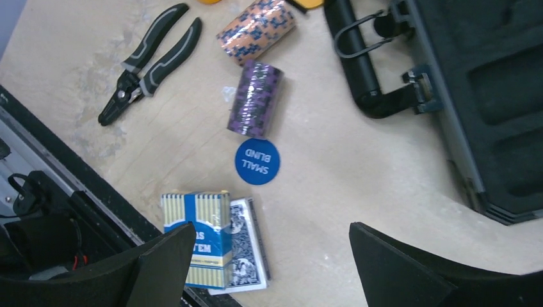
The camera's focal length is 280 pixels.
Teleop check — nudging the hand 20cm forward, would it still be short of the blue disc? No.
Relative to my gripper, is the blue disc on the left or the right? Left.
